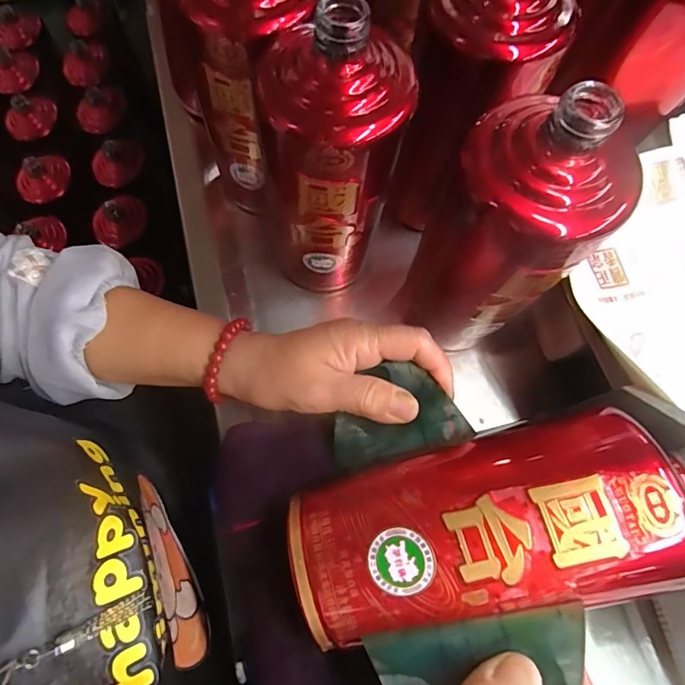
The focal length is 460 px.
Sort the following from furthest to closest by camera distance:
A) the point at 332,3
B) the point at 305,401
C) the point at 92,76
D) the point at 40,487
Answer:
the point at 92,76
the point at 305,401
the point at 332,3
the point at 40,487

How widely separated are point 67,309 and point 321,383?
0.155 metres

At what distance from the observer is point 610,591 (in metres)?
0.209

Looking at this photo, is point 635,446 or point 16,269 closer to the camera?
point 635,446

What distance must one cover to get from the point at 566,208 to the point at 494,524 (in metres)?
0.143

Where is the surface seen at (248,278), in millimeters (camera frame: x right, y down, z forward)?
(-79, -53, 373)

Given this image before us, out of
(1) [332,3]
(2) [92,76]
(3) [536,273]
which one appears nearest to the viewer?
(1) [332,3]

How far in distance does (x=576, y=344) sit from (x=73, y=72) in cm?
81.1

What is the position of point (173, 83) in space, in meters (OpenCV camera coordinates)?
(-0.151, -0.230, 0.397)

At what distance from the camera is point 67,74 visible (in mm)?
697

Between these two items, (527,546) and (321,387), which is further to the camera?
(321,387)

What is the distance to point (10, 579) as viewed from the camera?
0.517 feet

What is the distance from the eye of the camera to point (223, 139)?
30.7 cm

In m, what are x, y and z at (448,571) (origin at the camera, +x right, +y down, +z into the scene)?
(0.044, 0.096, 0.197)

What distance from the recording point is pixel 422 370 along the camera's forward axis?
0.278 metres

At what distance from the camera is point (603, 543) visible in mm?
191

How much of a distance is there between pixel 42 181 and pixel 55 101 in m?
0.165

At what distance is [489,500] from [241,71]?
25.7cm

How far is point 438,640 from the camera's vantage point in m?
0.202

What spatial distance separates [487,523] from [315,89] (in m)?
0.212

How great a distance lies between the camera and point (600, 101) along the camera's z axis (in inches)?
7.70

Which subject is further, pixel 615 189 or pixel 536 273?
pixel 536 273

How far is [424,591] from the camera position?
198mm
